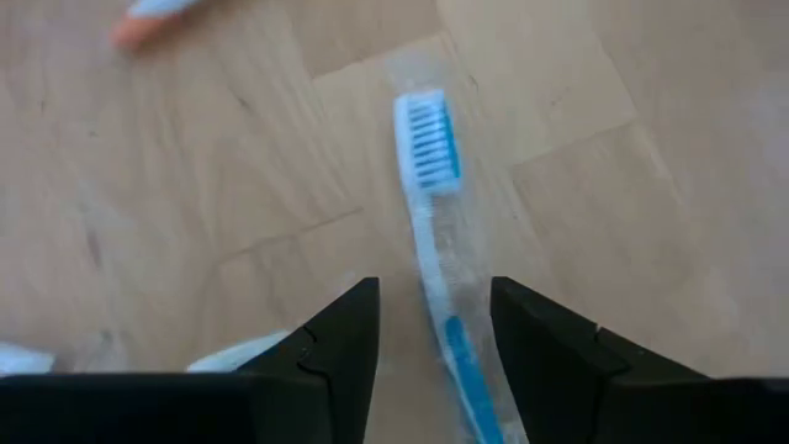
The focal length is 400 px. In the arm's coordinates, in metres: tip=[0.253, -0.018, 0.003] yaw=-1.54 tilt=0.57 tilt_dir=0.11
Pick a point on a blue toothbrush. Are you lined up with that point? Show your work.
Blue toothbrush: pixel (427, 236)
Where the gripper would land: (434, 292)
Error right in the image ≈ -0.002 m
Error up in the image ≈ 0.016 m
Image right, in the arm's axes = (cos(yaw), sin(yaw)) = (cos(-1.54), sin(-1.54)) = (0.031, -1.000)
Image up, in the arm's axes = (-sin(yaw), cos(yaw)) = (1.000, 0.031)
Move = error right * image right + error up * image up = -0.002 * (0.031, -1.000) + 0.016 * (1.000, 0.031) = (0.016, 0.002) m
New position = tip + move = (0.253, -0.018) + (0.016, 0.002) = (0.269, -0.016) m
Distance to move = sqrt(0.016^2 + 0.002^2) = 0.016 m
Lined up (within 0.02 m)? 0.016 < 0.02, so yes
